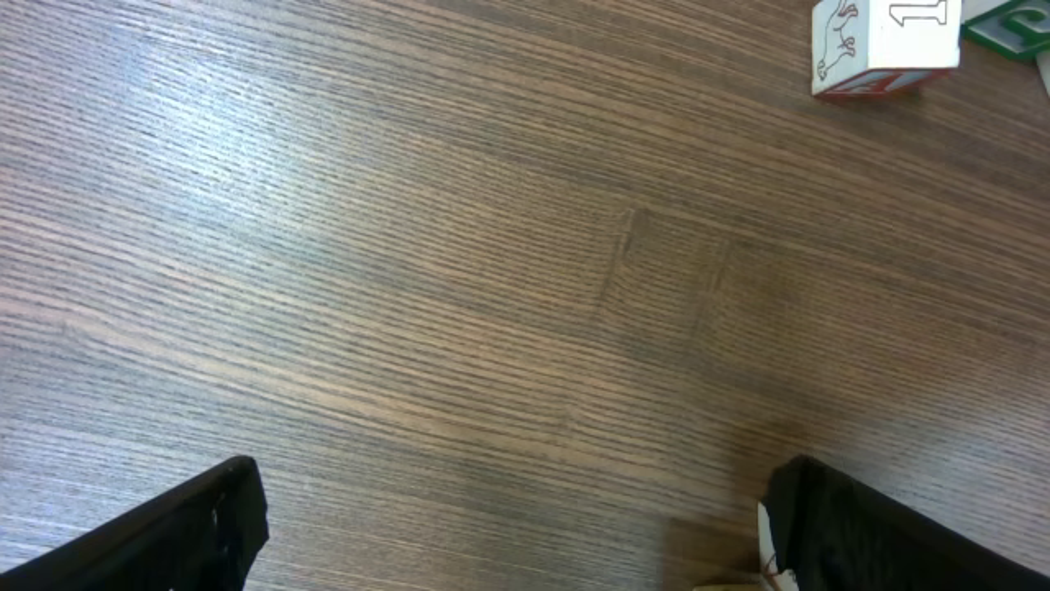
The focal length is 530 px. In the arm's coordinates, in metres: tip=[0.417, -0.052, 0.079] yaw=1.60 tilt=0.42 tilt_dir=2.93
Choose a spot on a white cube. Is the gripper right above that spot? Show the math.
White cube: at (883, 40)
Going straight down, the gripper lands at: (497, 381)
Error right in the picture ≈ 0.114 m
Error up in the picture ≈ 0.110 m
Picture right, in the arm's axes = (cos(yaw), sin(yaw)) = (cos(1.60), sin(1.60)) = (-0.029, 1.000)
Picture up, in the arm's axes = (-sin(yaw), cos(yaw)) = (-1.000, -0.029)
Move = error right * picture right + error up * picture up = 0.114 * (-0.029, 1.000) + 0.110 * (-1.000, -0.029) = (-0.113, 0.111) m
Goal = tip + move = (0.417, -0.052) + (-0.113, 0.111) = (0.304, 0.059) m
Distance to move = sqrt((-0.113)^2 + 0.111^2) = 0.158 m
Lined up (within 0.02 m)? 0.158 >= 0.02, so no
